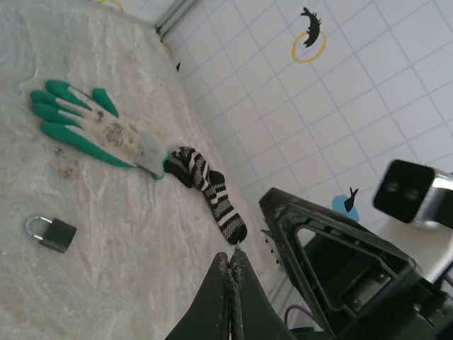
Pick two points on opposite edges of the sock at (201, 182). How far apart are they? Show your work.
Real size ≈ 23.3 cm
Endpoints: (173, 150), (246, 232)
Size in pixels = √((246 - 173)² + (232 - 150)²) = 110 px
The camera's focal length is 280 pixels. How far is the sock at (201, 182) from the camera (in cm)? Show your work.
Depth = focal length · real size / size in pixels = 280 · 23.3 / 110 = 59.3 cm
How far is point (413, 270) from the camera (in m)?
0.16
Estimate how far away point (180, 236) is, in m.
0.47
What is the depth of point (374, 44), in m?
0.57
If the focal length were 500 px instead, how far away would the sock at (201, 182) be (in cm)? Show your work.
Depth = focal length · real size / size in pixels = 500 · 23.3 / 110 = 105.9 cm
